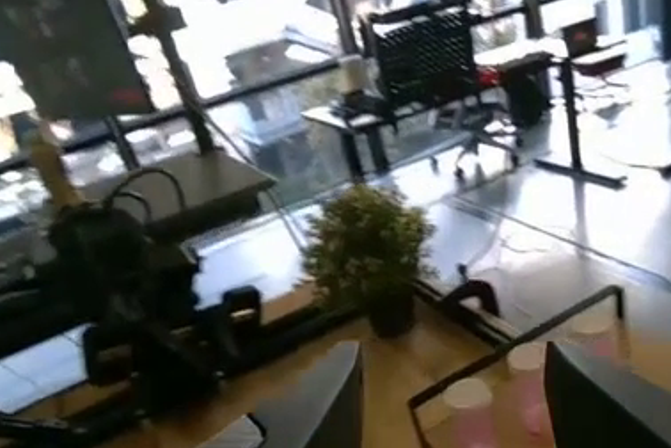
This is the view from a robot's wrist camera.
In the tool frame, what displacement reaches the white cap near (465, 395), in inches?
Right 0.9in / down 5.5in / forward 7.8in

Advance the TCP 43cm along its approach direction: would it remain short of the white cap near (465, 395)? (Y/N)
N

